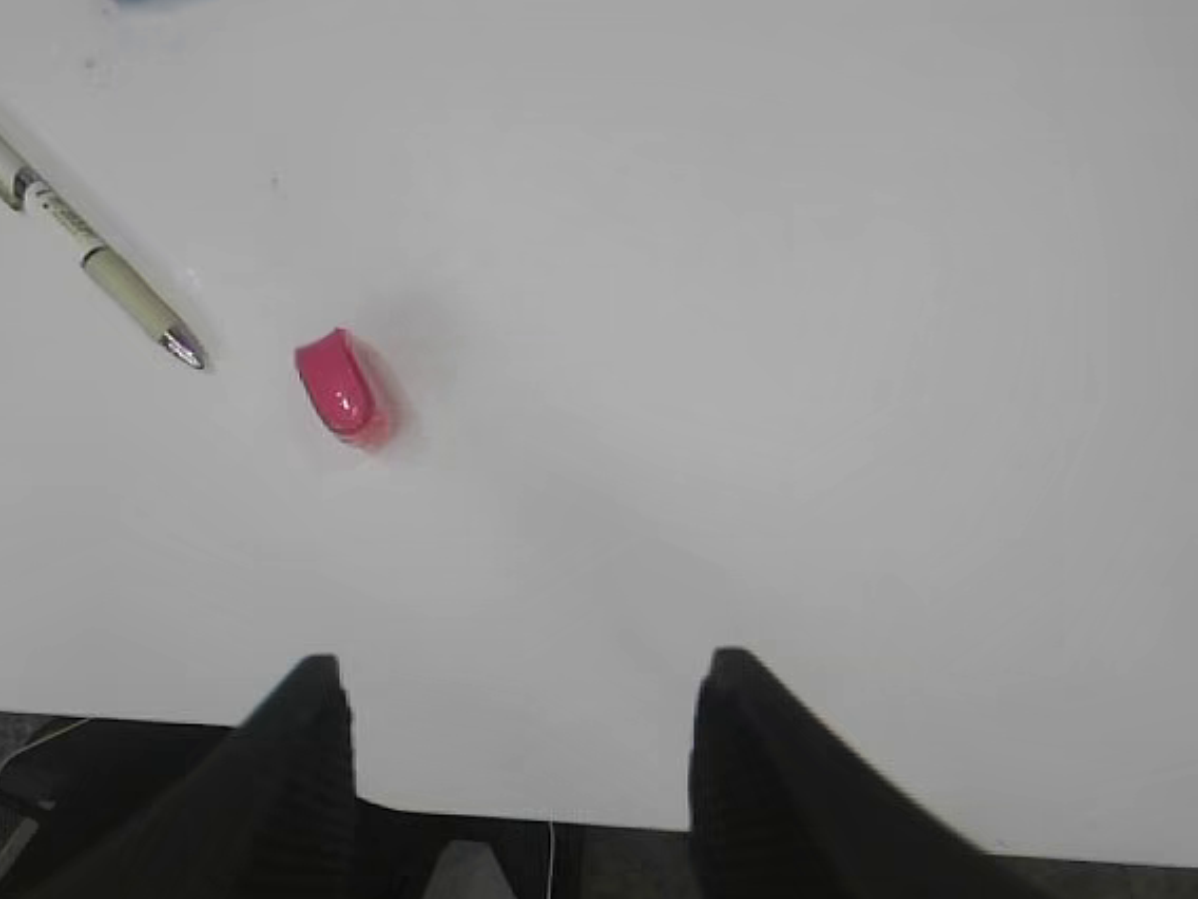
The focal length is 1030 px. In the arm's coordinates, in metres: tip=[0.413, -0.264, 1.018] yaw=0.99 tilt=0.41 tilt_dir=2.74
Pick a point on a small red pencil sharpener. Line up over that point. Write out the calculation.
Small red pencil sharpener: pixel (338, 372)
Going straight down, the gripper lands at: (558, 522)
Offset right in the picture ~ -0.070 m
Offset up in the picture ~ 0.051 m
Picture right, in the arm's axes = (cos(yaw), sin(yaw)) = (cos(0.99), sin(0.99)) = (0.549, 0.836)
Picture up, in the arm's axes = (-sin(yaw), cos(yaw)) = (-0.836, 0.549)
Move = offset right * picture right + offset up * picture up = -0.070 * (0.549, 0.836) + 0.051 * (-0.836, 0.549) = (-0.081, -0.031) m
New position = tip + move = (0.413, -0.264) + (-0.081, -0.031) = (0.332, -0.295) m
Length of the move = sqrt((-0.081)**2 + (-0.031)**2) = 0.087 m
Lined up to begin with (within 0.02 m)? 0.087 >= 0.02, so no
